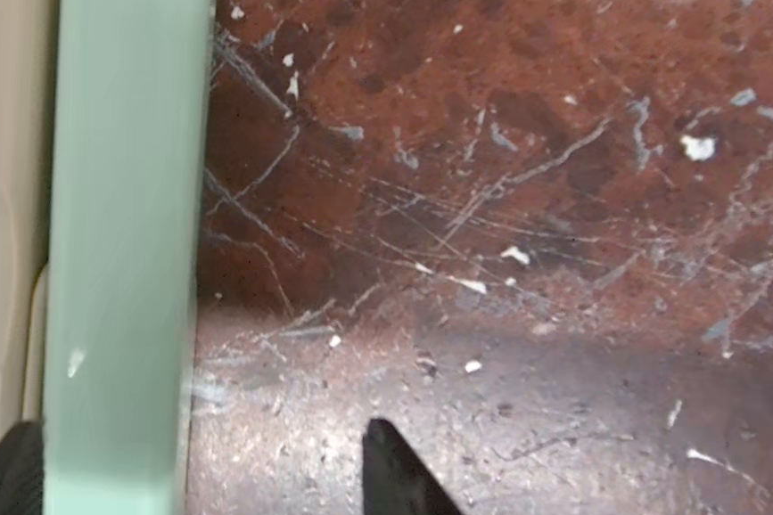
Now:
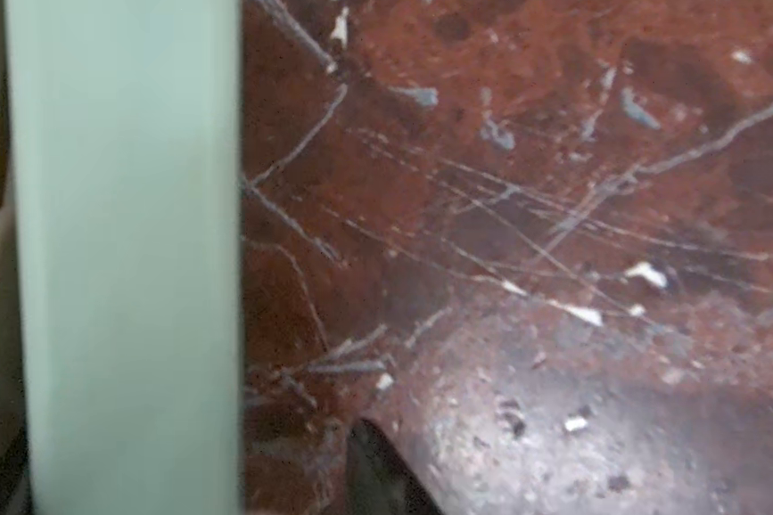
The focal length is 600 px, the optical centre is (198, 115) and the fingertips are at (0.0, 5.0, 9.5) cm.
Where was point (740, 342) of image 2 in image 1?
[583, 302]
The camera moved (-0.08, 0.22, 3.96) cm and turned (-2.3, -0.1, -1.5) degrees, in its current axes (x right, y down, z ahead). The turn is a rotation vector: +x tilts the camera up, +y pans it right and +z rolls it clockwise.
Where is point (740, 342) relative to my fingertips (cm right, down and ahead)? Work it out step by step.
Match in image 1: (583, 302)
Lens distortion: small
Corrected for the turn = (583, 302) rotated by (2.3, 0.1, 1.5) degrees = (575, 286)
Parallax in x = 575 - 740 = -165 px
Pixels from centre = 575 - 198 = 377 px
Depth = (focal length × move right - pixels from centre × move ahead) / parallax = (600 × (-0.08) - 377 × 3.96) / (-165) = (-48 - 1492.92) / (-165) = -1540.92 / (-165) = 9.3 cm
Right of the camera ≈ 8.5 cm
Down from the camera ≈ 3.3 cm
Offset = (right, down, depth) - fingertips = (8.5, 3.3, 9.3) - (0.0, 5.0, 9.5) = (8.5, -1.7, -0.2) cm
Between the fingers? no
